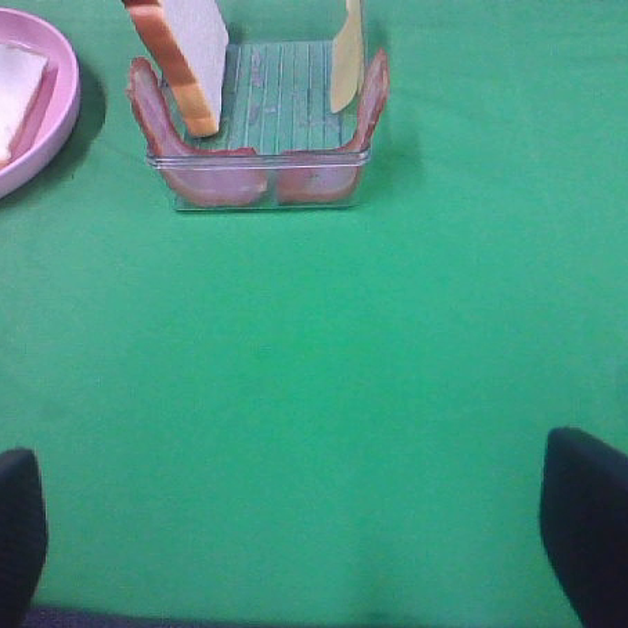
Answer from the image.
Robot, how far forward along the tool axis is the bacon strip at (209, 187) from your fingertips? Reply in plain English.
The bacon strip at (209, 187) is 31.7 cm ahead.
